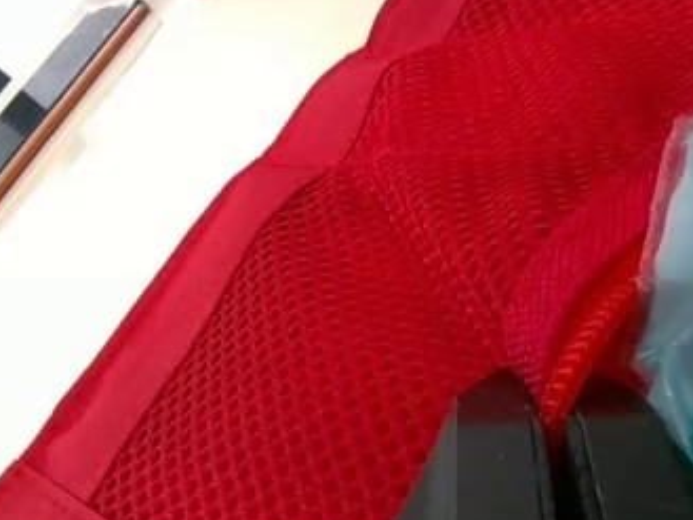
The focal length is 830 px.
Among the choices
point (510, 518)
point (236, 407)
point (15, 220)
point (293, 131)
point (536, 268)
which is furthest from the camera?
point (15, 220)

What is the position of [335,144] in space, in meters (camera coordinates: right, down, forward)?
(-0.001, -0.023, 0.171)

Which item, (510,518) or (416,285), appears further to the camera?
(416,285)

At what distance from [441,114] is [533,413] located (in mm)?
83

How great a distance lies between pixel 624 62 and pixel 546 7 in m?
0.031

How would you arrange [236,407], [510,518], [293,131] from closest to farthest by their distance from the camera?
[510,518], [236,407], [293,131]

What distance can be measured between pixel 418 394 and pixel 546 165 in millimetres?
40

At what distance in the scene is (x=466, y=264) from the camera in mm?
122

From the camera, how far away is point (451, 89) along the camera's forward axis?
158mm

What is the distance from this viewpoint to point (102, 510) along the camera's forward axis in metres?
0.146

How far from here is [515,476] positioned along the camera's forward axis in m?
0.068

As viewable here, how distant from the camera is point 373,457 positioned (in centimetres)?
11.5

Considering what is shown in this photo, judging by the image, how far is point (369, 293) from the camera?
13.4cm

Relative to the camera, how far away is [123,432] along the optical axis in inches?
6.07

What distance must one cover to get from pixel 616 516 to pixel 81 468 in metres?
0.116

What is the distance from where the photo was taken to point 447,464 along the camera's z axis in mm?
71

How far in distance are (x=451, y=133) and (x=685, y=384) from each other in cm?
7.4

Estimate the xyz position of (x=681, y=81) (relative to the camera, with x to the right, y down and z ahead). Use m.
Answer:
(0.050, -0.027, 0.120)

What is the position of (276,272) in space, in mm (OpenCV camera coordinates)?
(-12, 3, 150)

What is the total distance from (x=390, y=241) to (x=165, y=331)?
0.052 meters

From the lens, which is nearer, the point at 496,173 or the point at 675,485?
the point at 675,485

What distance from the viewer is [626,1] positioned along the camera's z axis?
14.4 centimetres
